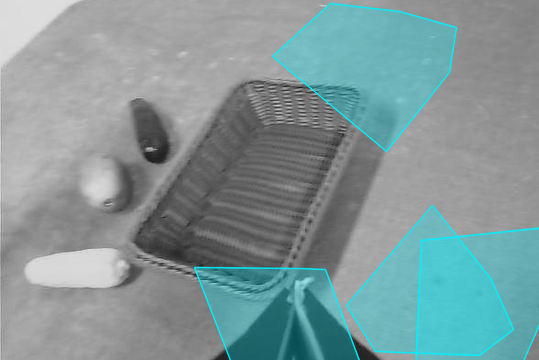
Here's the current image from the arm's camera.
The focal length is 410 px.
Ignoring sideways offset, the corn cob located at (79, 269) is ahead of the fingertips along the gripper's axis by 0.28 metres.
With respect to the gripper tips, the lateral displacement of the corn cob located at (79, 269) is 0.23 metres to the left.
